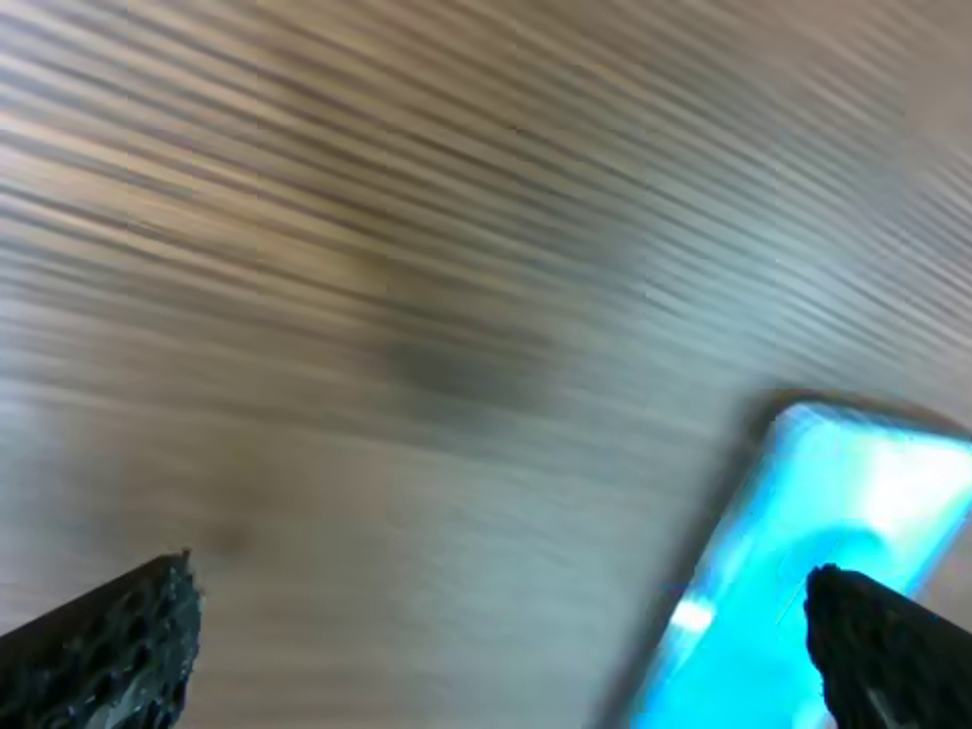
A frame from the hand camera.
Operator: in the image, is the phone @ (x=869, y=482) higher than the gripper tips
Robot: Yes
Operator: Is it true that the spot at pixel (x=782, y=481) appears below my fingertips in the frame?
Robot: No
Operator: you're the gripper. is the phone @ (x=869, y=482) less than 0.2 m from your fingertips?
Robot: Yes
